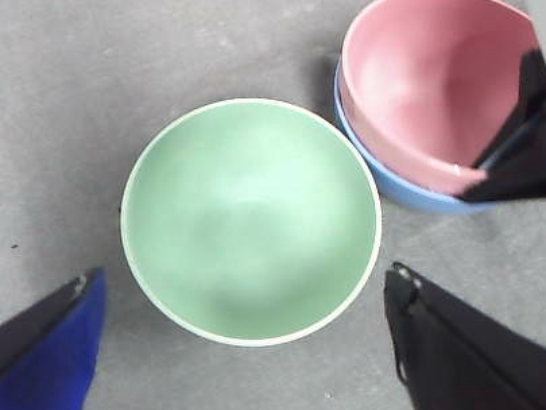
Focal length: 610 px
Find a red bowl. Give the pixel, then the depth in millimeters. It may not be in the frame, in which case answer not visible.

(x=433, y=85), 442 mm

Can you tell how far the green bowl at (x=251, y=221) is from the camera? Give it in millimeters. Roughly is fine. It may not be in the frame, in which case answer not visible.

roughly 425 mm

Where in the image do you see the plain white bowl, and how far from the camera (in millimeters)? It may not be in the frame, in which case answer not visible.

not visible

